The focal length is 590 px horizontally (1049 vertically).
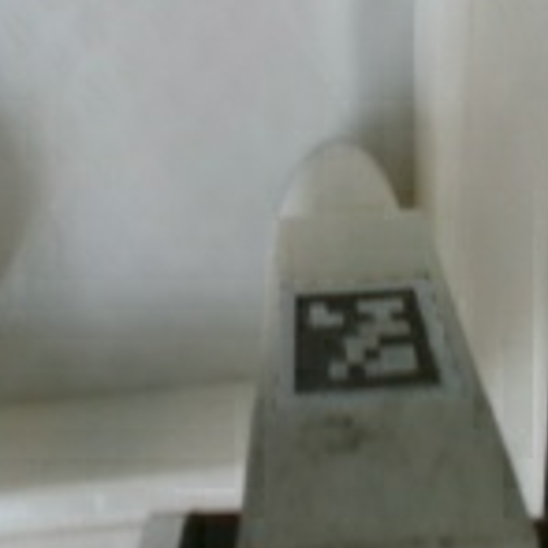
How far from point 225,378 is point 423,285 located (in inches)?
3.01

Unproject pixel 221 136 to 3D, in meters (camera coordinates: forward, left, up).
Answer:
(0.144, 0.013, 0.019)

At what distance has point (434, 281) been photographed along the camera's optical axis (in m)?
0.089

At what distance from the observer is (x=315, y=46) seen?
13.9 centimetres

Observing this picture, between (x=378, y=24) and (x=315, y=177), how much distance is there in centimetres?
2.5

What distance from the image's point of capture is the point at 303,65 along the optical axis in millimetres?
140

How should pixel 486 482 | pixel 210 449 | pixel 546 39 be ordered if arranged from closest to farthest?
pixel 486 482
pixel 546 39
pixel 210 449

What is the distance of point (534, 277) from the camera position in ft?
0.399

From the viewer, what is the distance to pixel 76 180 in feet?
0.484

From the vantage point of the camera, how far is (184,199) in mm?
147

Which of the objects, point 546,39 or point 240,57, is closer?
point 546,39

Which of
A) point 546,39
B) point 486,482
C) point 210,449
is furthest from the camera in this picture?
point 210,449

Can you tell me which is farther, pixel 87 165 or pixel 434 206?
pixel 87 165

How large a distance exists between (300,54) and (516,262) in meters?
0.056

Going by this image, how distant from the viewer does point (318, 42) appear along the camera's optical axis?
0.454 feet

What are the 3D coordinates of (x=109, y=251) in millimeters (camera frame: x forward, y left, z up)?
(151, 40, 3)

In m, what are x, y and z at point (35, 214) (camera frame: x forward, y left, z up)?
(0.150, 0.058, 0.008)

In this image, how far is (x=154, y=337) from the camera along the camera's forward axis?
154mm

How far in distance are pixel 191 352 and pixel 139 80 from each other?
0.133ft

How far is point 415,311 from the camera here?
0.278 feet

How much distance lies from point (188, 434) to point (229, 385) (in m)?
0.016

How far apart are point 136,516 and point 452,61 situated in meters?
0.088
